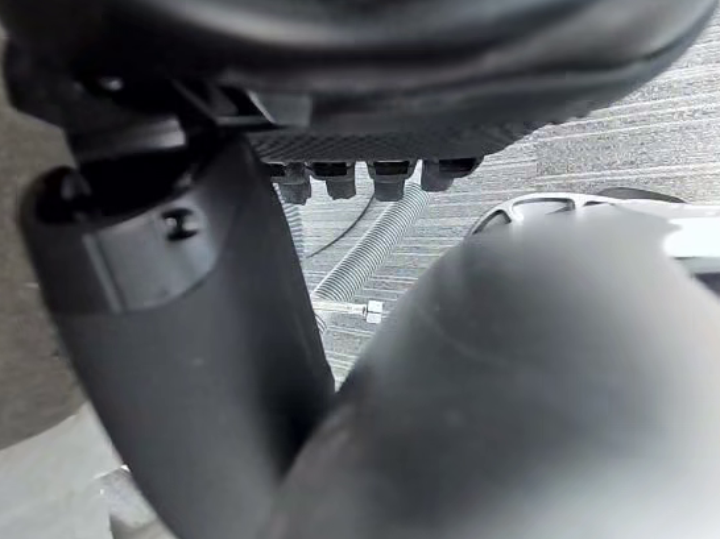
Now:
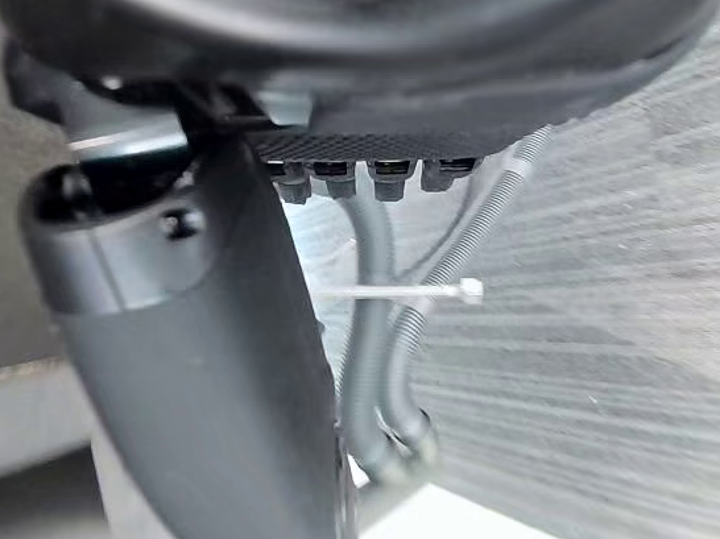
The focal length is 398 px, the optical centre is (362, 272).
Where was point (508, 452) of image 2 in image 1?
hidden
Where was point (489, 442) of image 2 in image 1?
hidden
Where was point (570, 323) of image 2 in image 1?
hidden
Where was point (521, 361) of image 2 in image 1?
hidden
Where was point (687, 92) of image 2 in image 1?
[579, 136]
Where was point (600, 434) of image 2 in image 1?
hidden
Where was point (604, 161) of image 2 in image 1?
[502, 183]
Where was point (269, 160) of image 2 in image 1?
on the gripper
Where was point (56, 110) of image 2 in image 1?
on the gripper
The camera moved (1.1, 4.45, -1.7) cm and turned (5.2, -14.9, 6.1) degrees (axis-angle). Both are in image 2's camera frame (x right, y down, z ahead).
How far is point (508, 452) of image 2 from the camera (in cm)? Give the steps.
Same point in image 1: hidden, so can't triangulate
Depth by eye ≈ 78.0 cm
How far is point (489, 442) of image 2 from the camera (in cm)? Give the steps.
Same point in image 1: hidden, so can't triangulate
Depth by eye ≈ 80.6 cm
